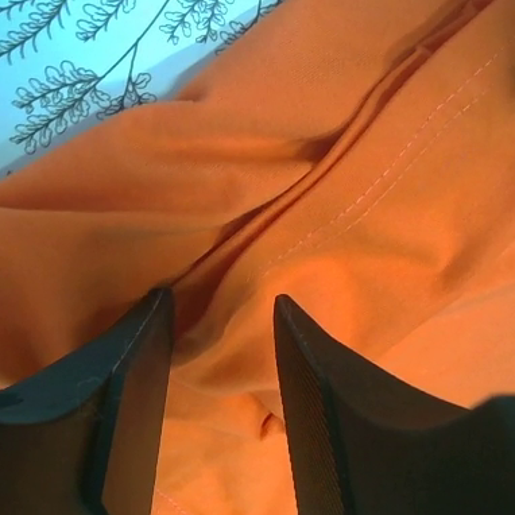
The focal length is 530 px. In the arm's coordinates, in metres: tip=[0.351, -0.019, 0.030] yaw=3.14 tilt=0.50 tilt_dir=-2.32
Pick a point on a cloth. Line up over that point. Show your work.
Cloth: at (376, 163)
Where the gripper would land: (216, 298)
Error right in the image ≈ 0.045 m
Error up in the image ≈ 0.036 m
Image right, in the arm's axes = (cos(yaw), sin(yaw)) = (cos(3.14), sin(3.14)) = (-1.000, 0.002)
Image up, in the arm's axes = (-sin(yaw), cos(yaw)) = (-0.002, -1.000)
Move = error right × image right + error up × image up = 0.045 × (-1.000, 0.002) + 0.036 × (-0.002, -1.000) = (-0.045, -0.036) m
New position = tip + move = (0.351, -0.019) + (-0.045, -0.036) = (0.306, -0.055) m
Length of the move = √((-0.045)² + (-0.036)²) = 0.058 m
Already lined up (within 0.02 m)? 0.058 ≥ 0.02, so no
